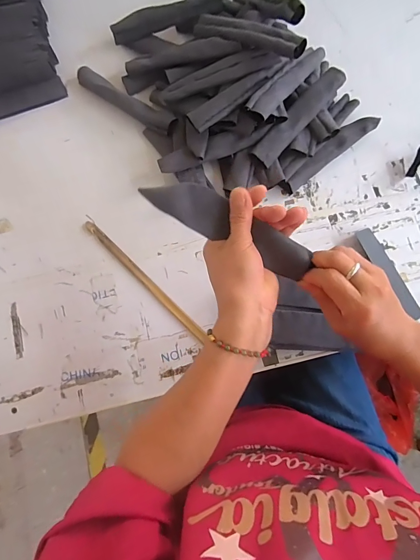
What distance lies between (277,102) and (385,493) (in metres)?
0.492

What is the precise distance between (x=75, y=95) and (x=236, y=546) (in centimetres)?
64.7

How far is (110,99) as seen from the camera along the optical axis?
1.879 feet

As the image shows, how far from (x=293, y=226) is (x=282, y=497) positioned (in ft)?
0.797

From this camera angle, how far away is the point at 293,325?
18.69 inches

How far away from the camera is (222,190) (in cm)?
54.5

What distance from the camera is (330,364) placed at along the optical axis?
56.5 centimetres

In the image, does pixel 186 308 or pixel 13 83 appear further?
pixel 13 83

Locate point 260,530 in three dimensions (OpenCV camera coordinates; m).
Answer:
(0.037, 0.182, 0.254)

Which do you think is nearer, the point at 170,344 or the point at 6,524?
the point at 170,344

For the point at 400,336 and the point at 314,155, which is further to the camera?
the point at 314,155

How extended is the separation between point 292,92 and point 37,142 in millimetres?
416

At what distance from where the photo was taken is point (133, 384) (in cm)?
49.2

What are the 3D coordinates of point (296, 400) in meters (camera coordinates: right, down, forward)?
(0.136, 0.190, 0.551)

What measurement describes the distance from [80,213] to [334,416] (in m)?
0.494

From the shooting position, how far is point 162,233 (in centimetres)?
54.0

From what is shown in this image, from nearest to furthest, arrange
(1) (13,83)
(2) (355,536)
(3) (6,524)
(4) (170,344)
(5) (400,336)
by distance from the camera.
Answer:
(2) (355,536)
(5) (400,336)
(4) (170,344)
(1) (13,83)
(3) (6,524)

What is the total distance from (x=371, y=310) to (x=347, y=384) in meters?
0.295

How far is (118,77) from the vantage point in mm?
582

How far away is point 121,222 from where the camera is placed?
21.23 inches

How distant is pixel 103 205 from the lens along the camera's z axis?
547 mm

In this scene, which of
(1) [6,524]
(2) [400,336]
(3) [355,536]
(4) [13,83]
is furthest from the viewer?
(1) [6,524]

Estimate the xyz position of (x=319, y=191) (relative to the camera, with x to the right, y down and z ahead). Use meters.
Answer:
(0.172, -0.139, 0.550)
